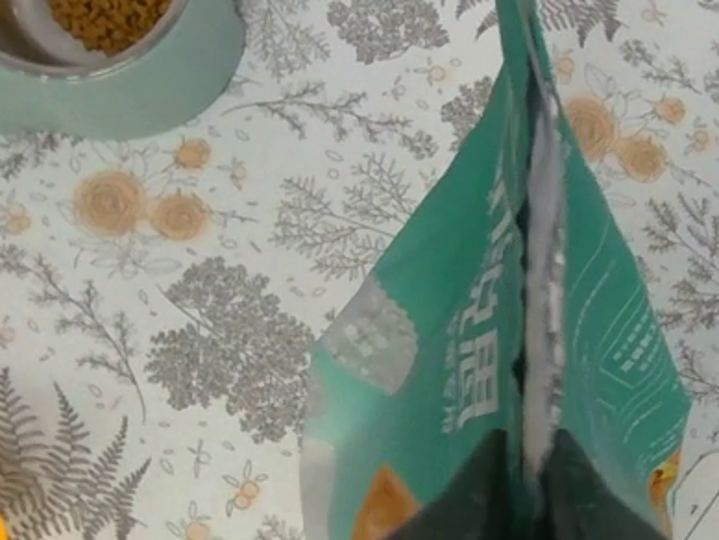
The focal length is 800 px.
(1) Find the depth of the spot at (544, 0).
Solution: 20.5 inches
(2) Find the depth of the spot at (331, 159).
Solution: 20.0 inches
(3) Find the depth of the spot at (12, 156).
Solution: 20.8 inches
(4) Find the depth of the spot at (579, 108).
Solution: 19.8 inches
(5) Find the depth of the spot at (505, 461).
Solution: 4.7 inches
(6) Find the depth of the spot at (426, 4).
Solution: 20.7 inches
(7) How far from the spot at (505, 461) is the spot at (331, 159)?
Solution: 15.9 inches
